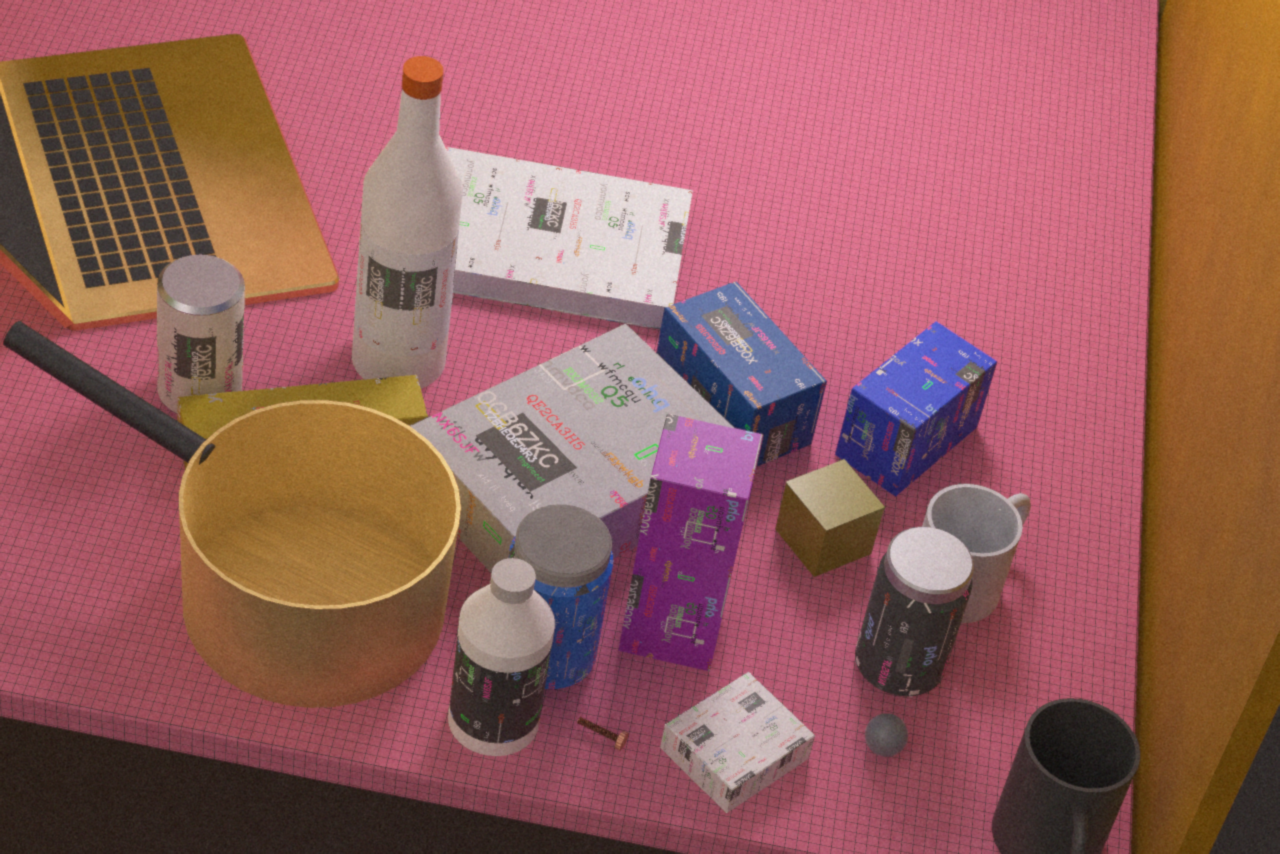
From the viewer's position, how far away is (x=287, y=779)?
3.08m

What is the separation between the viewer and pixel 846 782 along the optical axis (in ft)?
6.51

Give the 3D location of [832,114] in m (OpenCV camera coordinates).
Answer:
(0.176, -0.286, 2.510)

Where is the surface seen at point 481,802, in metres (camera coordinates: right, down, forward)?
(-0.113, 0.268, 1.951)

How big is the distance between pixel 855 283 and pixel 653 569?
480mm

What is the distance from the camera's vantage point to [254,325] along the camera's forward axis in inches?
87.81

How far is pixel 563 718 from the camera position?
6.535 ft

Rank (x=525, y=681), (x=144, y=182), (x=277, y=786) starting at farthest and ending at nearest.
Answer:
(x=277, y=786), (x=144, y=182), (x=525, y=681)

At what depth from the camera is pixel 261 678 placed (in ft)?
6.41

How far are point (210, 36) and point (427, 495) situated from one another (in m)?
0.63

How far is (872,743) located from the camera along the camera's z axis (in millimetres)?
1988

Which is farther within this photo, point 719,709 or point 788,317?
point 788,317

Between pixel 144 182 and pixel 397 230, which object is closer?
pixel 397 230

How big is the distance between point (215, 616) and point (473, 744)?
20.5 centimetres

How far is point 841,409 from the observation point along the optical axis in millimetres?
2247

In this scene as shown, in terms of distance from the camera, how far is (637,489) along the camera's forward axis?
207.3 centimetres

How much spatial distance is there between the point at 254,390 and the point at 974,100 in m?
0.79

